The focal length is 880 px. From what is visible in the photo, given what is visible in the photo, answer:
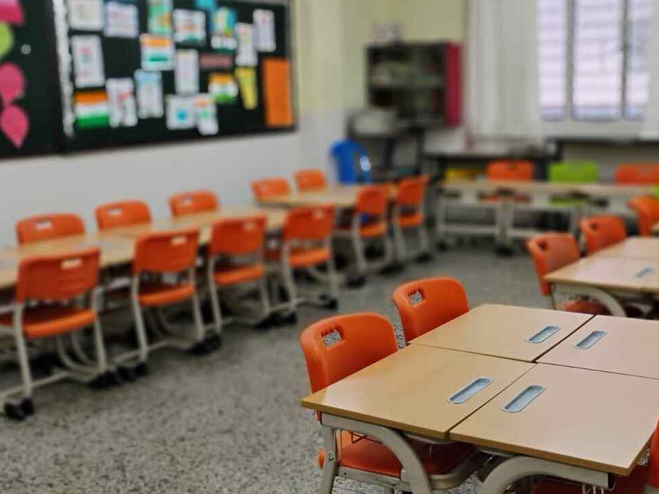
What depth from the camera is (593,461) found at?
194 centimetres

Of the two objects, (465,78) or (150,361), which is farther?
(465,78)

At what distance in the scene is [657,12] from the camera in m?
8.53

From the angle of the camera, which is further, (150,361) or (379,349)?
(150,361)

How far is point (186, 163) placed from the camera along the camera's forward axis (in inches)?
298

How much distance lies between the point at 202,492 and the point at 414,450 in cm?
141

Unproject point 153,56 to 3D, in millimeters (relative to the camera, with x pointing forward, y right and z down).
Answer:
(7175, -1425, -1547)

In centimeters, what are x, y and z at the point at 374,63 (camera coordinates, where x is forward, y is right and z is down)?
(993, 51, -206)

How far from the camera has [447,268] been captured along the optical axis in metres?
7.42

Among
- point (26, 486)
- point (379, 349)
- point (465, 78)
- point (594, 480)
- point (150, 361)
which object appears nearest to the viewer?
point (594, 480)

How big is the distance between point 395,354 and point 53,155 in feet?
14.6

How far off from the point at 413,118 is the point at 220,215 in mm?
4239

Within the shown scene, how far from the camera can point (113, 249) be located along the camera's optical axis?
5.04 metres

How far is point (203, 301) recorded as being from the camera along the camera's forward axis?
20.8 feet

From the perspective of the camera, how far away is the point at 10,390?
15.3 ft

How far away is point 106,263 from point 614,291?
255 cm

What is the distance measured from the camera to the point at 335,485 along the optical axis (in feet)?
8.57

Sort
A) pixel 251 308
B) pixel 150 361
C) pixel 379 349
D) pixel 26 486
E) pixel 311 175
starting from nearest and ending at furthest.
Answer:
1. pixel 379 349
2. pixel 26 486
3. pixel 150 361
4. pixel 251 308
5. pixel 311 175

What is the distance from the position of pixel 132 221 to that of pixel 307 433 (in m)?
2.64

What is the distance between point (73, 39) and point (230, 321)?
247cm

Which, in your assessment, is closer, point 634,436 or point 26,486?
point 634,436

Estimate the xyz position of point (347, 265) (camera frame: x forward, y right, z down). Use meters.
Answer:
(7.57, 0.16, 0.16)

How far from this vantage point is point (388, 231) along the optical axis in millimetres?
7959
